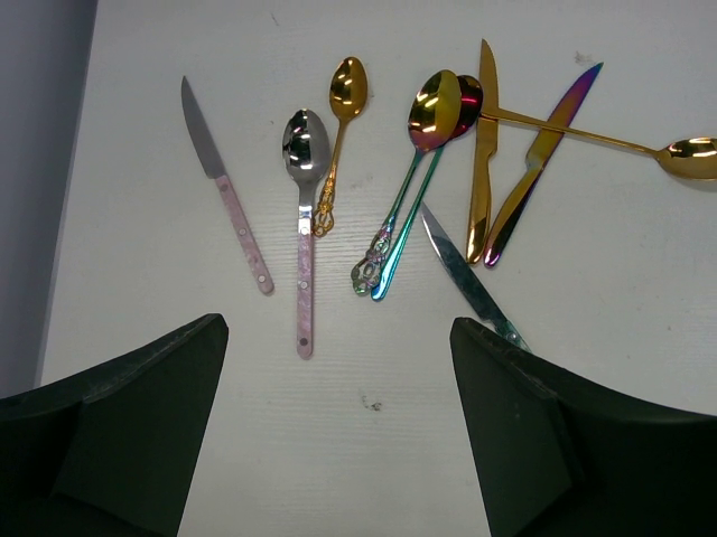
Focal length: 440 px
As far as I can tell, the spot at pixel (x=549, y=56) is 39.2 cm from the camera.
The camera sees the white bench at (x=626, y=291) at a depth of 34.0 cm.
The straight-line distance between the spot at pixel (x=366, y=508) and the white bench at (x=626, y=291) is 26.0 cm.
Between the spot at pixel (x=366, y=508) and the spot at pixel (x=393, y=33), the object deeper in the scene is the spot at pixel (x=393, y=33).
